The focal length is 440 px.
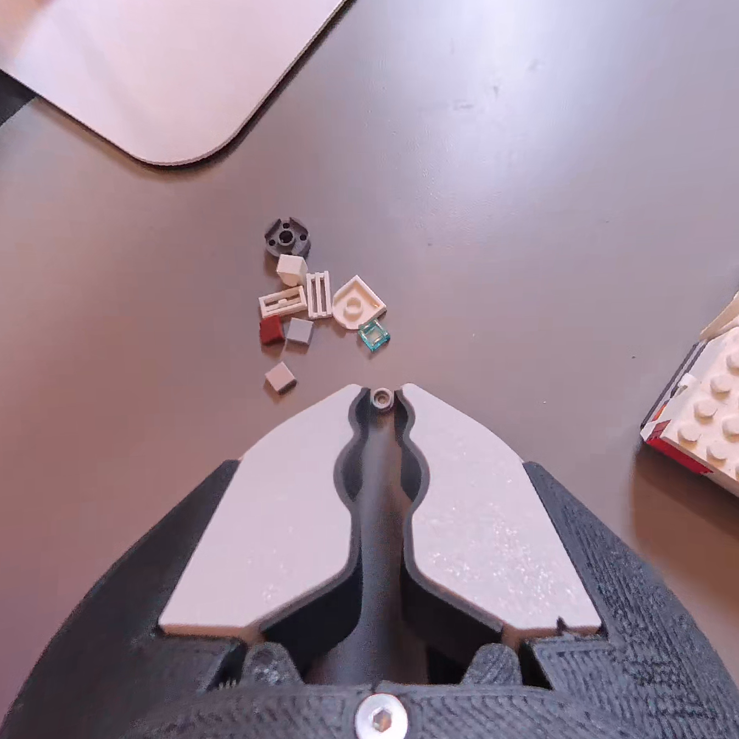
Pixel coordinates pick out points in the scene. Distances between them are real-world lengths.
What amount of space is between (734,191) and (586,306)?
6.4 cm

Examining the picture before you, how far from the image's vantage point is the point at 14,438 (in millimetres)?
159

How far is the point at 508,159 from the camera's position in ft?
0.55

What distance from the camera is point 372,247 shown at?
164 mm

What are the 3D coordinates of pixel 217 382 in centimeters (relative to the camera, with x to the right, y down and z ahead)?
(-5.2, 0.6, 15.6)

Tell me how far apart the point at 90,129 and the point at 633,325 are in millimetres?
218

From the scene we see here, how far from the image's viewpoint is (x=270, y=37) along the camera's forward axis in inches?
7.49

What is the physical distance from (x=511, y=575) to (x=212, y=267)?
14.7 centimetres

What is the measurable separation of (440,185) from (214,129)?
88 millimetres

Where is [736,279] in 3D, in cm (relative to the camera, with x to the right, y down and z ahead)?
(12.0, -2.8, 14.5)

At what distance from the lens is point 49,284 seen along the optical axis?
6.90 inches

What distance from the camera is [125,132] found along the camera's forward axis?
18.6 centimetres

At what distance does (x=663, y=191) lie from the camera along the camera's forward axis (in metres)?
0.16

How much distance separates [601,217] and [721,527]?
10.7 centimetres

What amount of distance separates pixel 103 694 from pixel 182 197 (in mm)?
168

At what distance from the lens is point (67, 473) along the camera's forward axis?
0.502 ft

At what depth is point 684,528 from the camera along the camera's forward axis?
0.409 ft

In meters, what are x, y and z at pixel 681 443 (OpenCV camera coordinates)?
(0.082, 0.020, 0.112)
